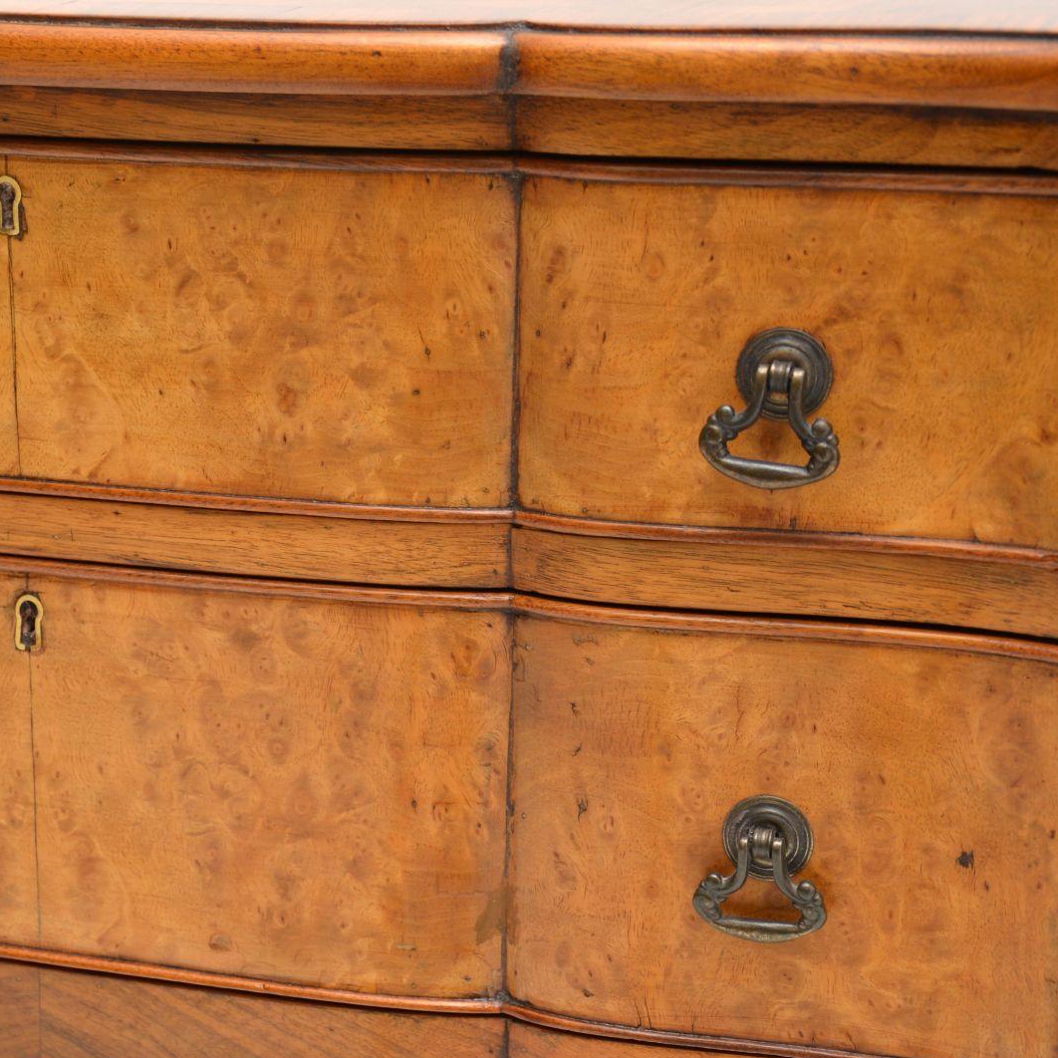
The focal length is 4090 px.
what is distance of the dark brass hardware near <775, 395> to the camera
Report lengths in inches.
Roughly 56.0 in.
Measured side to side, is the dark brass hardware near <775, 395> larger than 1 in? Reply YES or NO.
YES
